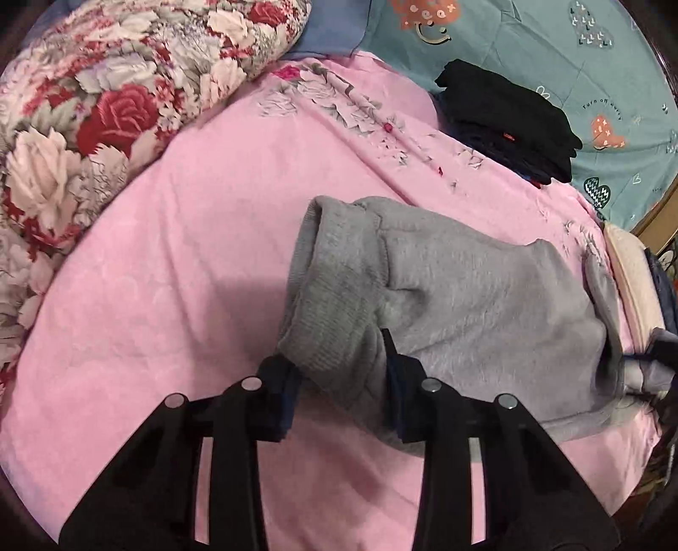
3D dist the spot at [286, 190] to the spot at [254, 228]	0.049 m
3D dist the spot at [160, 113] to the spot at [547, 344]	0.396 m
3D dist the spot at [491, 350] to the spot at [385, 170]	0.202 m
closest between the spot at [288, 240] and the spot at [385, 170]	the spot at [288, 240]
the spot at [254, 228]/the spot at [286, 190] farther from lens	the spot at [286, 190]
